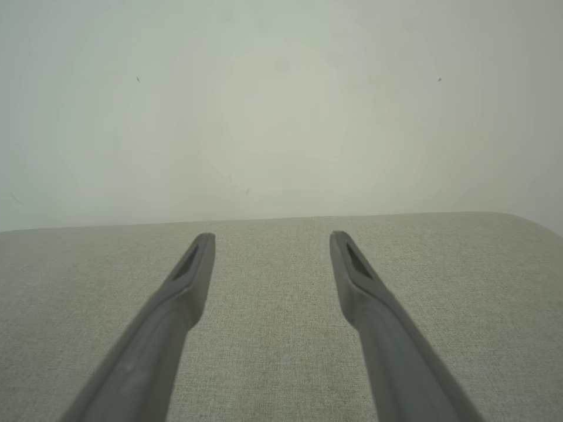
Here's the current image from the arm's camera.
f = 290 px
sensor-to-spot at pixel (521,315) distance (meters)	0.242
the spot at pixel (105,326) ↔ the spot at pixel (299,347) distance (meters)	0.189
the spot at pixel (105,326) z distance from camera (meters)	0.264
the spot at pixel (380,191) z-depth (meters)	0.606
the spot at pixel (380,191) ↔ the spot at pixel (521,315) distance (meters)	0.387
nearer item, the spot at pixel (290,235) vs the spot at pixel (299,347)	spot at pixel (299,347)
distance from camera to the spot at pixel (338,371) (meters)	0.206
